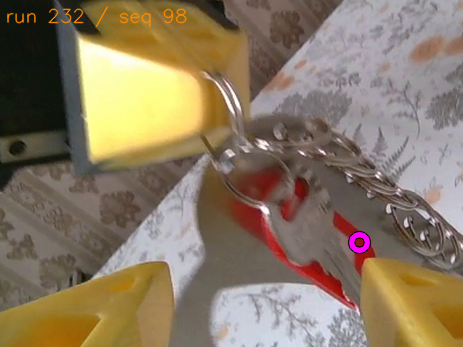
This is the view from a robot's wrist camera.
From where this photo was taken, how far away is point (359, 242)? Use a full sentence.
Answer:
The distance between the camera and point (359, 242) comes out to 0.115 meters.
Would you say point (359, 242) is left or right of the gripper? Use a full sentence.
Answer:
Point (359, 242) lies to the gripper's right.
